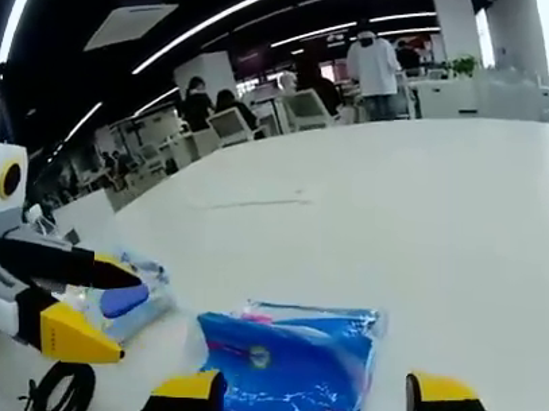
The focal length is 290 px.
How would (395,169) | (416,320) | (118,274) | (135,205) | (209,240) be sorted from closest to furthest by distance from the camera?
(416,320) → (118,274) → (209,240) → (395,169) → (135,205)

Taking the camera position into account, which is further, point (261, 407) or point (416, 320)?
point (416, 320)

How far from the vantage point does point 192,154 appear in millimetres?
4299

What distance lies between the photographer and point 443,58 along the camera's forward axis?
4.17 metres

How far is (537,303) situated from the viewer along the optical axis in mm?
140

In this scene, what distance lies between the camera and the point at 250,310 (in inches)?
9.89

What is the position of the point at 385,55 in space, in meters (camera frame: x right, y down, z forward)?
(0.929, -1.400, 2.185)

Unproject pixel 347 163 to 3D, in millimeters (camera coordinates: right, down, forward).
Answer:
(143, -86, 553)

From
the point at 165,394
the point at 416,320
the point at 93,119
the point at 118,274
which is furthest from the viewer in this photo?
the point at 93,119

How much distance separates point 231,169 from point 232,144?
244.9cm

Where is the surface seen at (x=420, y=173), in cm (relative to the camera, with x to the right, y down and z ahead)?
(23.4, -6.0, 42.0)

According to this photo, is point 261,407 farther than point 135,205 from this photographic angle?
No

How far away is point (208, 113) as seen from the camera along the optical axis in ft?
11.49

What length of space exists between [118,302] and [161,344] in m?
0.12

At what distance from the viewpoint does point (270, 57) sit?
3363 mm

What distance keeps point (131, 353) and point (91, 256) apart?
4.60 inches

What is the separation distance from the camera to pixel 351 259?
275mm

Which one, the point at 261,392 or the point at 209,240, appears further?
the point at 209,240

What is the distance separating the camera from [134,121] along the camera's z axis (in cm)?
525.7

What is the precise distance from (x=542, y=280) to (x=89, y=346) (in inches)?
12.89

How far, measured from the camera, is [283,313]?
0.23 m

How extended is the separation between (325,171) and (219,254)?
0.28m

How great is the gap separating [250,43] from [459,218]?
19.425ft
